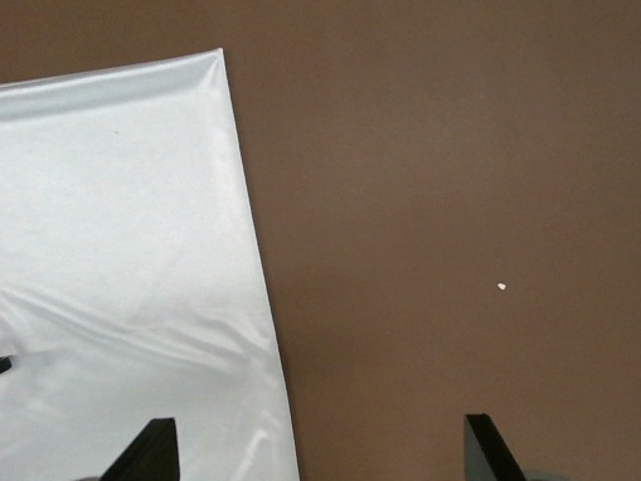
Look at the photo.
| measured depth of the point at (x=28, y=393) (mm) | 656 |
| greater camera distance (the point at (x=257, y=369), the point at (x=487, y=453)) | point at (x=257, y=369) |
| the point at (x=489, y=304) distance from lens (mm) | 625 |
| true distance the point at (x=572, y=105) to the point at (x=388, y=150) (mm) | 243 |
